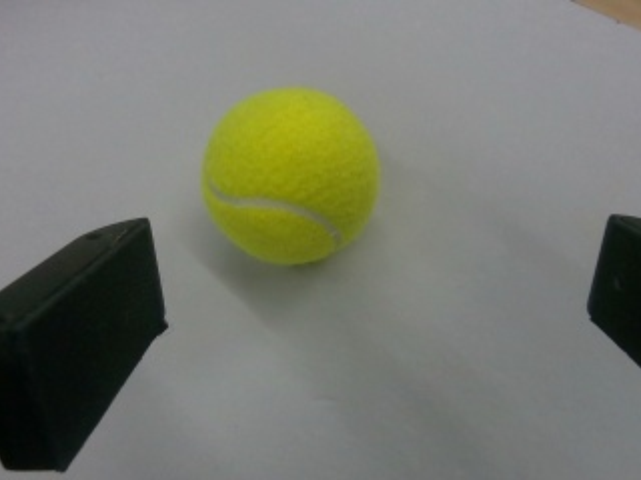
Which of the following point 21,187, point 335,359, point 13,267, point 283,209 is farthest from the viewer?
point 21,187

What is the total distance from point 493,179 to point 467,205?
2.2 cm

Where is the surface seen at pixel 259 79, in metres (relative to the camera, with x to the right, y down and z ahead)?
(-0.034, -0.091, 0.247)

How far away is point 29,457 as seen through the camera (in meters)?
0.062

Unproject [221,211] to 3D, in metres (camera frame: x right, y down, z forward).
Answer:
(-0.034, -0.010, 0.152)

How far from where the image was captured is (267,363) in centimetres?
16.7

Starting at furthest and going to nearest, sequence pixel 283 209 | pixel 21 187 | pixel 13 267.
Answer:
pixel 21 187 > pixel 13 267 > pixel 283 209

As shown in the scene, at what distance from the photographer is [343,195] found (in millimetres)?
144

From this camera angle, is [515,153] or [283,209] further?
[515,153]

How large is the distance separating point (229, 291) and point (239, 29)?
0.575 ft

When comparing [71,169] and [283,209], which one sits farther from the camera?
[71,169]

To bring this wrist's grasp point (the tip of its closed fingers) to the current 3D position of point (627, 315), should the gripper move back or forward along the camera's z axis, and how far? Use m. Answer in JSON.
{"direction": "back", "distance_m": 0.033}

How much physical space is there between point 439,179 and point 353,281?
0.069 metres

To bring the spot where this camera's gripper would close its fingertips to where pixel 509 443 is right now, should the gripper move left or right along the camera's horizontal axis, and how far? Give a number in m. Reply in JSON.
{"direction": "right", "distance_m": 0.052}

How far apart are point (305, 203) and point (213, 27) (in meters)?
0.187

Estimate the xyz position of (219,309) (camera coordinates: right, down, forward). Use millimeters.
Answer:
(-41, 28, 179)

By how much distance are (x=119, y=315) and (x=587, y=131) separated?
23.9 centimetres

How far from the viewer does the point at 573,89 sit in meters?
0.239

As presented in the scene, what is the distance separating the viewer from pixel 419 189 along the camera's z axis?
20.7cm

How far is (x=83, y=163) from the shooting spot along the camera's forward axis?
0.719 feet

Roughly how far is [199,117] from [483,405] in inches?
7.57

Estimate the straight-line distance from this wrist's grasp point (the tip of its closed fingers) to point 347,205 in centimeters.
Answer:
4.0

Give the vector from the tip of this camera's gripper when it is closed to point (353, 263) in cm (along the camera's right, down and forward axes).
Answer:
(0.0, 0.4, 7.6)

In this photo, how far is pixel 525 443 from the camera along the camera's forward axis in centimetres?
15.0

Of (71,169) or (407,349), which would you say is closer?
(407,349)

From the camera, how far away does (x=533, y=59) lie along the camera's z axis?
0.827 ft

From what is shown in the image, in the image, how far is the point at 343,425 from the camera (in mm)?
155
